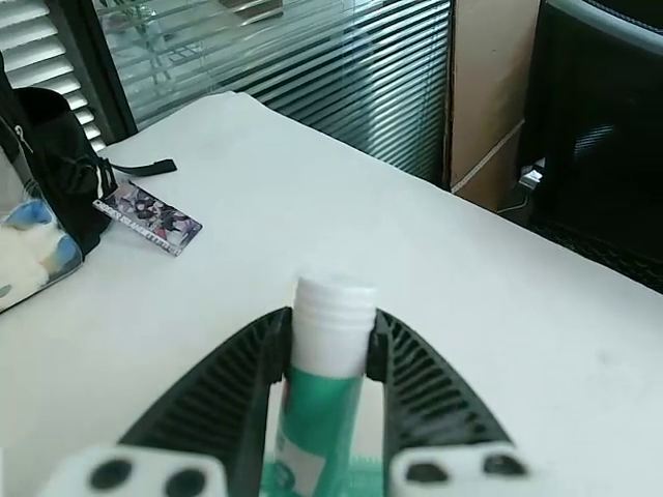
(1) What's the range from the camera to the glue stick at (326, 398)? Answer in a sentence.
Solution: It's 4.9 inches away.
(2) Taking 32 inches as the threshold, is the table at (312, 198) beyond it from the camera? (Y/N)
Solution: N
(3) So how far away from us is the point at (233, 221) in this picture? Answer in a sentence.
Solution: It's 20.2 inches away.
